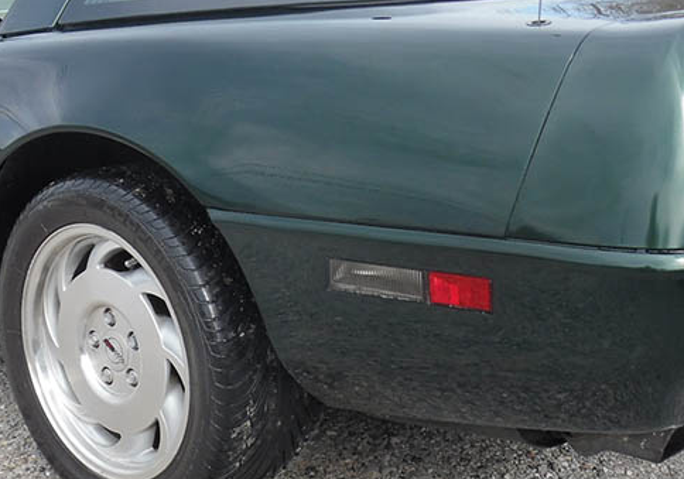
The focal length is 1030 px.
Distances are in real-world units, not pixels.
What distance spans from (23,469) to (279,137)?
44.3 inches

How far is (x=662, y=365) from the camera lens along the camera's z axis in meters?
1.55

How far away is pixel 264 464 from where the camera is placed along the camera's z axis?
2.01 meters

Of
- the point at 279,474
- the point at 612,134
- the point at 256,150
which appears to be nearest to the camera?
the point at 612,134

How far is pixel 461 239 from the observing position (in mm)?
1581

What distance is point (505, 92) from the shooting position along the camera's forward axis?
1571mm

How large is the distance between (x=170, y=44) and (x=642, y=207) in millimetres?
952

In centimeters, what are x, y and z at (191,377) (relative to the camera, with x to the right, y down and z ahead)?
(-28, 26, 191)

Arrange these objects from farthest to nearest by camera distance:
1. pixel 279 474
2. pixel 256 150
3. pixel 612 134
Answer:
1. pixel 279 474
2. pixel 256 150
3. pixel 612 134

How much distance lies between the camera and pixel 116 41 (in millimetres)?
2039

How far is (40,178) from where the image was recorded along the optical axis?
7.44 feet

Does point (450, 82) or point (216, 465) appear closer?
point (450, 82)

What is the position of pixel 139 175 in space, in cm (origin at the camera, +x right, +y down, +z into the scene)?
(-41, -13, 204)

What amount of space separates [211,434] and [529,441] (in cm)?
57

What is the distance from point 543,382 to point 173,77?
87 centimetres

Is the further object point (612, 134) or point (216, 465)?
point (216, 465)

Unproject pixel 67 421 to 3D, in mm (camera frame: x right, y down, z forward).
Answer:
(-602, 399, 2229)

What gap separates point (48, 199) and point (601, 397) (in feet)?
3.81

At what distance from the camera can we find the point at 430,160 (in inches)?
63.2

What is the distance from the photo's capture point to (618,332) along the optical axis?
153cm

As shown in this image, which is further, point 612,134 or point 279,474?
point 279,474

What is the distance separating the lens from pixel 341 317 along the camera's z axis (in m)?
1.75

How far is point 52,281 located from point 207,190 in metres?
0.58
